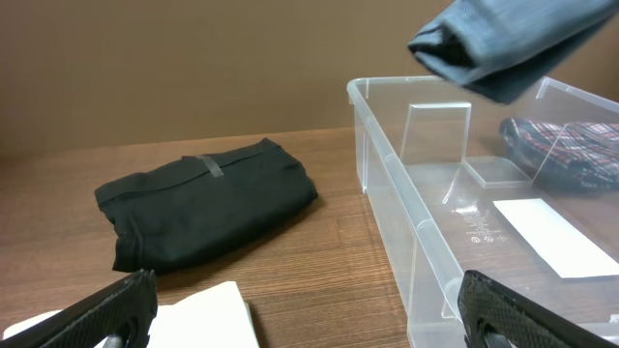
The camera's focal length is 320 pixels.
For alignment with the black garment at (186,213), what lateral step should the arm take?
[A] left: 13.6 cm
[B] right: 13.6 cm
[A] left: 13.6 cm
How far ahead, along the approach direction, is the black garment at (186,213) from the gripper fingers?
[A] 21.9 cm
[B] 34.3 cm
[C] 53.7 cm
[A] 21.9 cm
